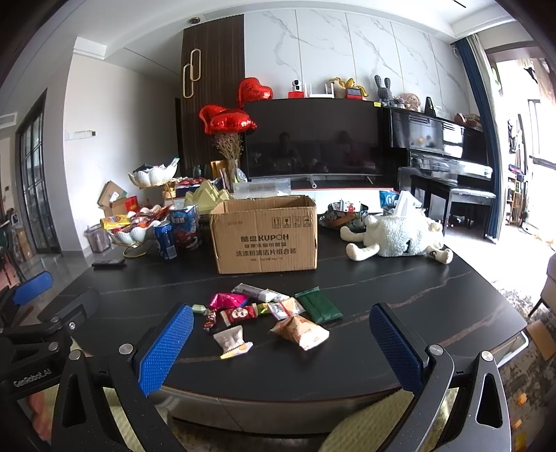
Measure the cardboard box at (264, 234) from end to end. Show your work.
Actual size ≈ 23.0 cm
Edge pixels: (212, 238), (316, 231)
Apparent size = √((316 - 212)² + (238 - 231)²) = 104 px
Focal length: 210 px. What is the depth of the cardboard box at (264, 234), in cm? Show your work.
Depth = focal length × actual size / apparent size = 210 × 23.0 / 104 = 46.4 cm
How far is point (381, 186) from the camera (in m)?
1.624
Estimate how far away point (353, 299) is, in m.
0.392
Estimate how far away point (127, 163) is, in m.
2.202
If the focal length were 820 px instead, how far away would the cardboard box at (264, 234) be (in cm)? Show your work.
Depth = focal length × actual size / apparent size = 820 × 23.0 / 104 = 181.3 cm
